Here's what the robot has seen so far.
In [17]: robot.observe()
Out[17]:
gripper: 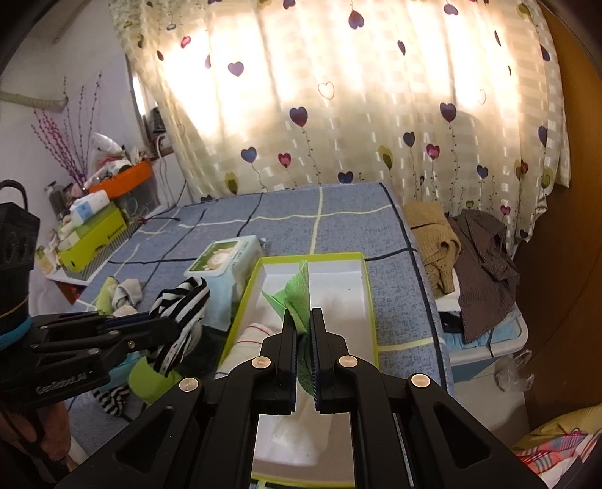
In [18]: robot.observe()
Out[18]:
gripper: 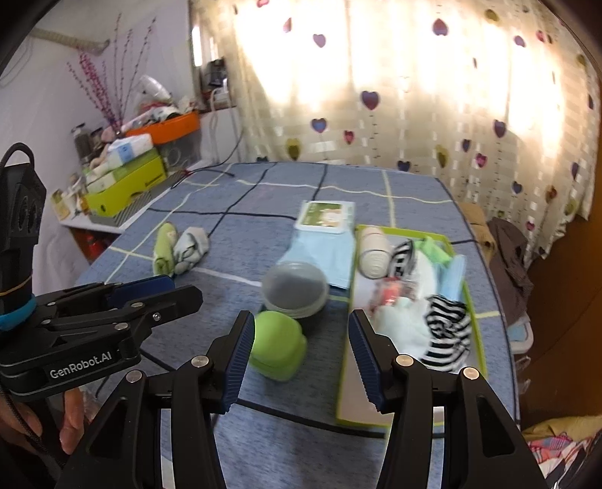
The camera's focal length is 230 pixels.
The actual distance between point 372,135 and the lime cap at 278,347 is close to 27 inches.
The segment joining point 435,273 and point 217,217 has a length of 16 inches.
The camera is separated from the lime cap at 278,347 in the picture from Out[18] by 7 inches.
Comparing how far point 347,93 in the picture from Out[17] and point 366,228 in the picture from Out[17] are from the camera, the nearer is point 366,228 in the picture from Out[17].
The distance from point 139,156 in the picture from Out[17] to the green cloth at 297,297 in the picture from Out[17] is 37 inches.
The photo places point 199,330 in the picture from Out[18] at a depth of 10 inches.
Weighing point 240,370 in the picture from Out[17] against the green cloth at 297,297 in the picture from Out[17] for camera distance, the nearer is point 240,370 in the picture from Out[17].
